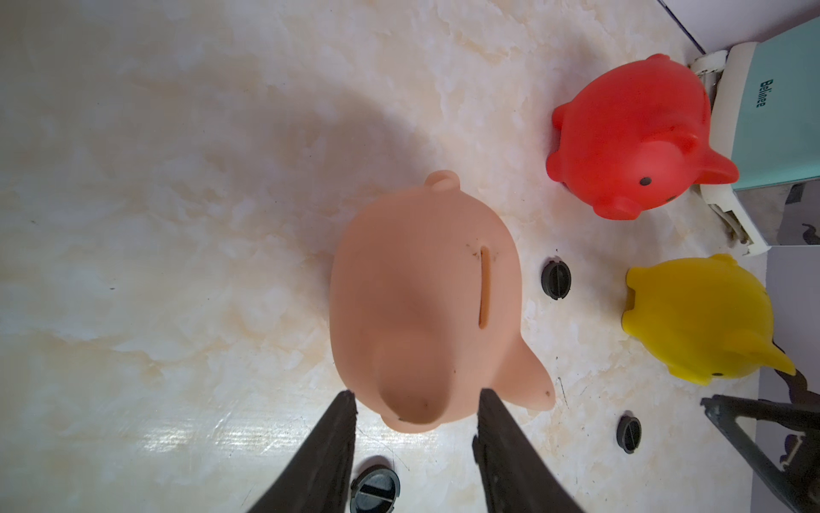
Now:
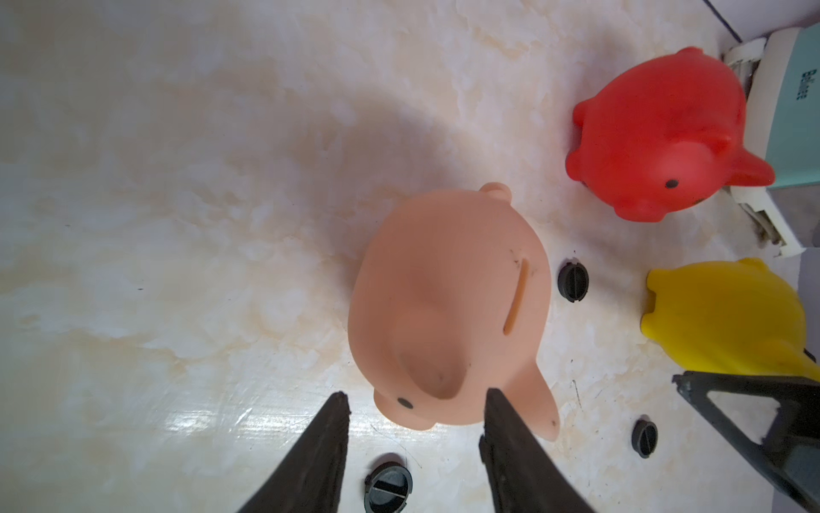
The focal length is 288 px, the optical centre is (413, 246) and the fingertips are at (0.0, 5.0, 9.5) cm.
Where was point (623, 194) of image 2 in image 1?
[600, 193]
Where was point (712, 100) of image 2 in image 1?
[680, 102]
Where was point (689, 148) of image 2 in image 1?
[659, 147]
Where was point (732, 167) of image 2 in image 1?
[700, 165]
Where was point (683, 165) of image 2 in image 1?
[655, 163]
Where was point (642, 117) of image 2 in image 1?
[617, 118]
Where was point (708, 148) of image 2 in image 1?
[677, 148]
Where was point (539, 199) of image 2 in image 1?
[521, 199]
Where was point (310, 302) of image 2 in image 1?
[293, 301]
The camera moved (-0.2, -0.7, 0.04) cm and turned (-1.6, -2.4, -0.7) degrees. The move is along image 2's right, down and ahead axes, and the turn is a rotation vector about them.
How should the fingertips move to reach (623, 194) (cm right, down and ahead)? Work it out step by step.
Same point in image 1: (600, 193)
Lens distortion: small
Without the rotation = (600, 193) rotated by (1.6, 2.4, 0.7) degrees = (619, 185)
Disparity in y = 185 - 194 = -9 px, too small to triangulate
Estimated depth: about 22.9 cm
Right of the camera: about 16.7 cm
Down from the camera: about -3.8 cm
Offset = (right, down, depth) - fingertips = (16.7, -3.8, 22.9) - (0.0, 5.0, 9.5) = (16.7, -8.8, 13.4) cm
Between the fingers? no
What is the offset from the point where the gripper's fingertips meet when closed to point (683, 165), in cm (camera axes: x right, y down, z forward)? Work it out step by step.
Same point in image 1: (655, 163)
Lens distortion: small, but non-square pixels can throw off triangulation
Estimated depth: about 19.6 cm
Right of the camera: about 18.5 cm
Down from the camera: about -5.1 cm
Offset = (right, down, depth) - fingertips = (18.5, -5.1, 19.6) - (0.0, 5.0, 9.5) = (18.5, -10.1, 10.1) cm
Between the fingers? no
